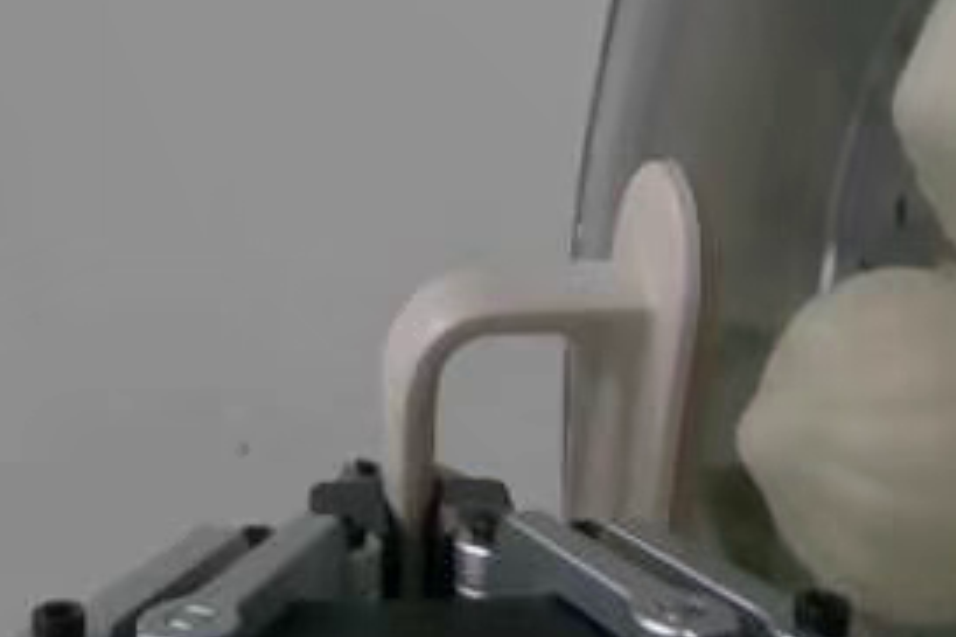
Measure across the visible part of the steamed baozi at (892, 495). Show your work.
Real span ~ 7.4 cm
Edge pixels: (892, 271), (892, 617)
Span in the image = 617 - 271 = 346 px
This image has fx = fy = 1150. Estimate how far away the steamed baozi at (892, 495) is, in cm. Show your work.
Depth = focal length * real span / span in the image = 1150 * 7.4 / 346 = 24.6 cm
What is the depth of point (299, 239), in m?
0.50
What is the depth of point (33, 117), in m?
0.48
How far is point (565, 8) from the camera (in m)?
0.48
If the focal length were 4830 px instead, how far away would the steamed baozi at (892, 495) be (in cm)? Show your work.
Depth = focal length * real span / span in the image = 4830 * 7.4 / 346 = 103.3 cm
